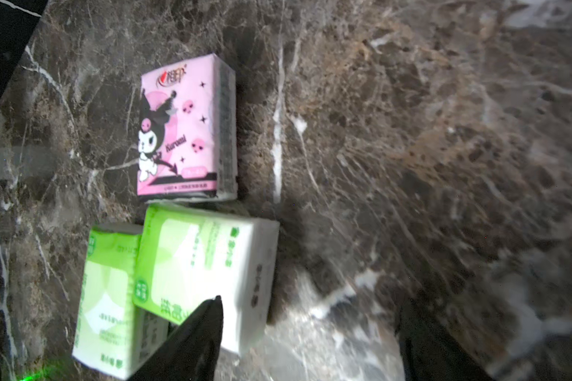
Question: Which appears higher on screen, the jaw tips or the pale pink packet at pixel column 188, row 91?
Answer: The pale pink packet at pixel column 188, row 91.

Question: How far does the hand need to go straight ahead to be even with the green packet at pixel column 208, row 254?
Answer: 2.3 cm.

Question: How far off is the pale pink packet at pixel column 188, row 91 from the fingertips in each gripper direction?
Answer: 6.4 cm to the left, 6.3 cm up and 7.2 cm forward.

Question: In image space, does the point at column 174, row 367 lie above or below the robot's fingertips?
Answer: Below.

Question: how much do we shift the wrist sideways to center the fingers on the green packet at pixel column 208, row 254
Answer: 4.6 cm to the left.

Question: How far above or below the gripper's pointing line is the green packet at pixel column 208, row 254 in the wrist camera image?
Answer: 0.3 cm up.

